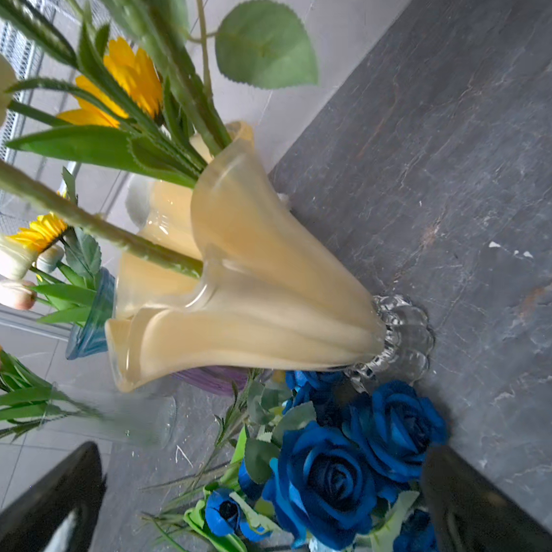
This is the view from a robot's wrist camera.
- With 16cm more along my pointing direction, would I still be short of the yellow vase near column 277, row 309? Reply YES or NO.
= NO
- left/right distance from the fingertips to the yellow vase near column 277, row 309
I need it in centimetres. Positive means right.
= 0.3
